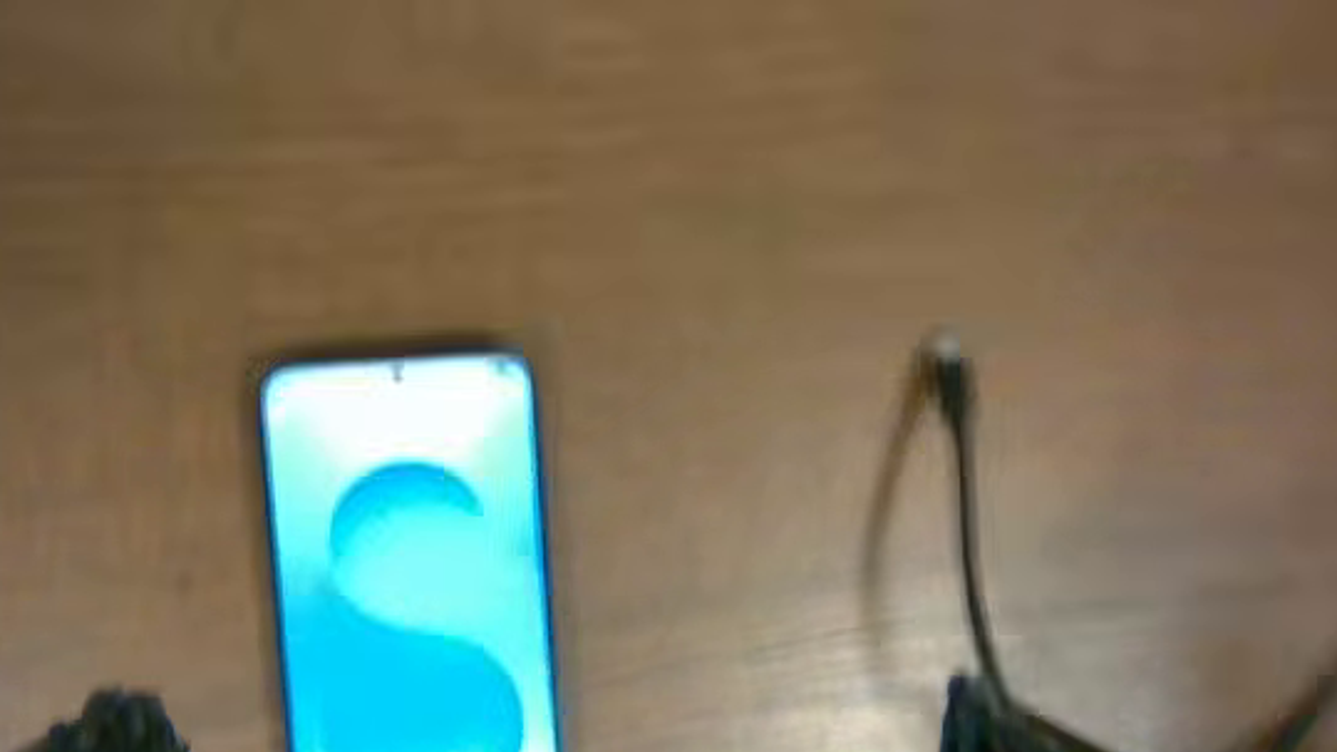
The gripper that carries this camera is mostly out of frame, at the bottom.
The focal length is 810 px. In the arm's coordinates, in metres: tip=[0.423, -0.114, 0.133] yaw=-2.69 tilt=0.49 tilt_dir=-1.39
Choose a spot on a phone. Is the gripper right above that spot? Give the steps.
Phone: pixel (415, 619)
Spot straight below the gripper: (493, 576)
Error right in the picture ≈ -0.021 m
Error up in the picture ≈ -0.012 m
Picture right, in the arm's axes = (cos(yaw), sin(yaw)) = (cos(-2.69), sin(-2.69)) = (-0.900, -0.436)
Picture up, in the arm's axes = (-sin(yaw), cos(yaw)) = (0.436, -0.900)
Move = error right × picture right + error up × picture up = -0.021 × (-0.900, -0.436) + (-0.012) × (0.436, -0.900) = (0.014, 0.020) m
Target = tip + move = (0.423, -0.114) + (0.014, 0.020) = (0.437, -0.094) m
Distance to move = √(0.014² + 0.020²) = 0.024 m
Lined up (within 0.02 m)? 0.024 ≥ 0.02, so no
